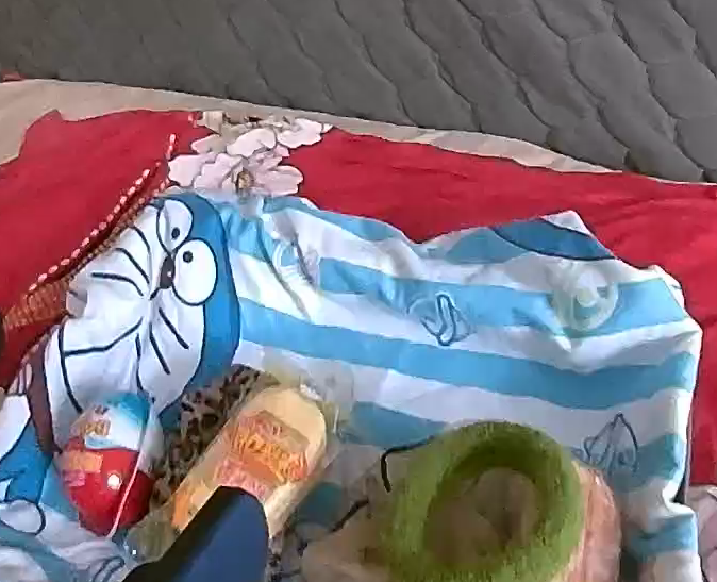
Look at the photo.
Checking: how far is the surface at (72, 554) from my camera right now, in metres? About 0.264 m.
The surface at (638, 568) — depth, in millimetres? About 205 mm.
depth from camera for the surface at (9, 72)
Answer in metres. About 0.660 m.
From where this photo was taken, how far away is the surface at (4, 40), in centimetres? About 63.8 cm.
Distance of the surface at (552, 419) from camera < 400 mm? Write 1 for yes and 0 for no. 1
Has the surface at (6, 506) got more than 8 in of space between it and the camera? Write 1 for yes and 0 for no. 1
